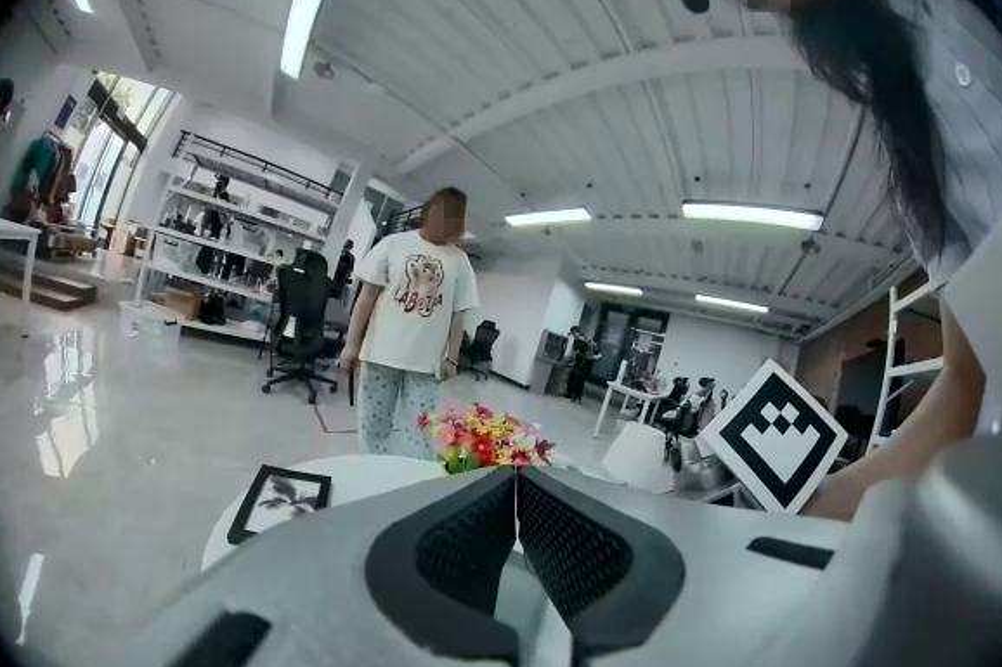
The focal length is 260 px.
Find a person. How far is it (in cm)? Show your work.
Location: (411, 323)
Endpoints: (353, 309), (462, 329)
Size in the image = sqrt((462 - 353)^2 + (329 - 309)^2) = 111 px
Real size ≈ 48.6 cm
Distance = focal length * real size / size in the image = 260 * 48.6 / 111 = 113.8 cm
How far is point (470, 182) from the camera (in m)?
3.30
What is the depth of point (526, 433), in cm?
37.3
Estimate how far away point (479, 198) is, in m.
3.68
